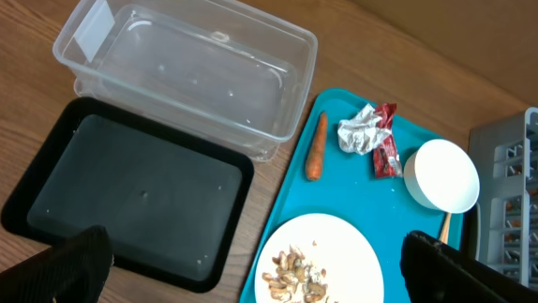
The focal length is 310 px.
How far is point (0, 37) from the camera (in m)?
0.449
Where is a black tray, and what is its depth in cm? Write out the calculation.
Location: (127, 175)
Edge pixels: (33, 159), (236, 224)
Apparent span = √((236 - 33)² + (224 - 159)²) = 213 px
Real span ≈ 27.5 cm
Distance = focal length × real span / apparent span = 310 × 27.5 / 213 = 40.0 cm
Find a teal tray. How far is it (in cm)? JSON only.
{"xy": [372, 203], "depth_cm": 49.7}
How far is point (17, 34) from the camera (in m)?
0.457
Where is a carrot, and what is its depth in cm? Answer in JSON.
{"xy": [314, 167], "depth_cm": 46.9}
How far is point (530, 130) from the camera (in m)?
0.524
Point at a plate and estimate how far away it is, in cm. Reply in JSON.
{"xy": [341, 252], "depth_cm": 45.2}
